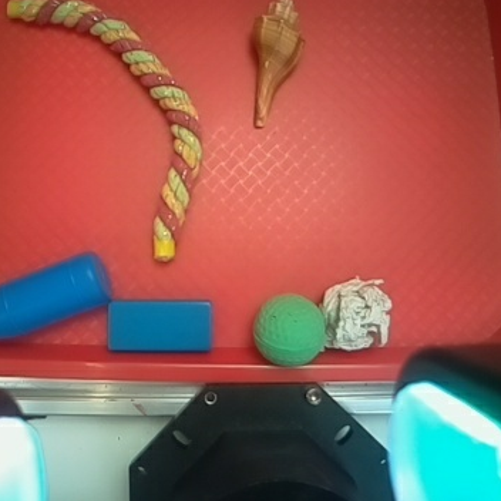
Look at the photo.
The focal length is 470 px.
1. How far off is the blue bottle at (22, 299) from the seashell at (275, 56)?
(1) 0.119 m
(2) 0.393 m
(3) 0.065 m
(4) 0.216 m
(4)
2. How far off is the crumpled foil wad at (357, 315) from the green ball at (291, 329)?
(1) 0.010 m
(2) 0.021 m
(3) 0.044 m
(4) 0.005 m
(3)
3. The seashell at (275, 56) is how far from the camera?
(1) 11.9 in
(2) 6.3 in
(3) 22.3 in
(1)
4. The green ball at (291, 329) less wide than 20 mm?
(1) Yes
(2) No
(2)
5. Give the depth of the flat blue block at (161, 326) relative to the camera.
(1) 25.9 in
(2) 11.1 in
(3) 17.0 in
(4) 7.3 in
(2)
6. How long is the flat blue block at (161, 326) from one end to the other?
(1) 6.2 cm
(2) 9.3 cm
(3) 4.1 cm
(1)
